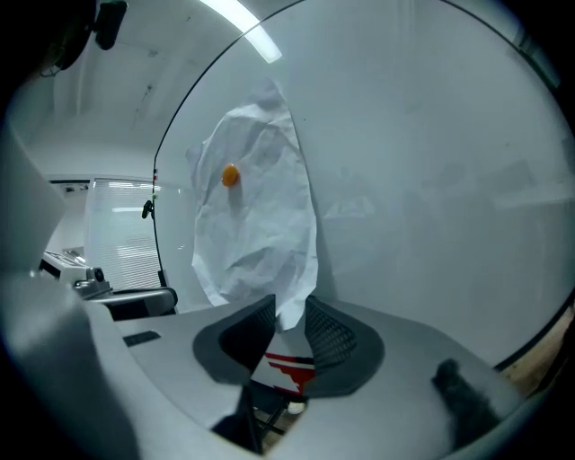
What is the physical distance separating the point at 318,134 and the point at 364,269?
124 millimetres

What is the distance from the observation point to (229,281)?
0.165 m

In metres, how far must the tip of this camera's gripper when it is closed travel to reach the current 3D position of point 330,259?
0.049

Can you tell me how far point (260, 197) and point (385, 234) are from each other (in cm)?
12.2

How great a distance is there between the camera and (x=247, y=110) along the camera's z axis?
0.471 ft

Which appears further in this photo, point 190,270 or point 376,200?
point 190,270

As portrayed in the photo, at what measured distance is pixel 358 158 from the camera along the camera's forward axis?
94 millimetres

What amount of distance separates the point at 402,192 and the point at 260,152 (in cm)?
14.2

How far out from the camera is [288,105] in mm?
119

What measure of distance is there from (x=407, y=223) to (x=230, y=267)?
0.629ft

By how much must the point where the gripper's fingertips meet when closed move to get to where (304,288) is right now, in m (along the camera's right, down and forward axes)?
(0.019, 0.000, 0.008)

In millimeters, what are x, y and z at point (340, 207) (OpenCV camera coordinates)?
(40, -18, 104)

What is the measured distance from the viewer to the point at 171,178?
29.5 cm

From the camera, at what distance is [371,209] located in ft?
0.306

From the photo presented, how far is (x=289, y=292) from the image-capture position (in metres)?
0.126

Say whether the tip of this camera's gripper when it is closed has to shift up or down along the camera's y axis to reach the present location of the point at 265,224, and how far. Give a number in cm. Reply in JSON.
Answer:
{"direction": "up", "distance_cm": 5.8}

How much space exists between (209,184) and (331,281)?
0.211 meters

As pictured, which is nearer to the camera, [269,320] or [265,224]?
[269,320]

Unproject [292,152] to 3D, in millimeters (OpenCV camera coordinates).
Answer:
(2, -74, 120)

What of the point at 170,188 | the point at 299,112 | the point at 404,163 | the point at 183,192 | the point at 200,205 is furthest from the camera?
the point at 170,188

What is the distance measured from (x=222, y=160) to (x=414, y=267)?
246 mm

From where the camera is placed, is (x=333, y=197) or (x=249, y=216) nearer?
(x=333, y=197)

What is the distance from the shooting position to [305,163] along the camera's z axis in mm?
115

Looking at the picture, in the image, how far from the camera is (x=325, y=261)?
0.366ft

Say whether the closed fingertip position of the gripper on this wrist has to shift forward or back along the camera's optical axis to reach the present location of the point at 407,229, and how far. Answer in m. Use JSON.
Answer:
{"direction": "back", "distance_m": 0.025}

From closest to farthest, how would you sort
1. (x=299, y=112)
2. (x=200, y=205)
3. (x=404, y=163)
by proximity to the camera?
1. (x=404, y=163)
2. (x=299, y=112)
3. (x=200, y=205)

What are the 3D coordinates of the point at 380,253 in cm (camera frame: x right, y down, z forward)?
(6.8, 1.9, 9.1)
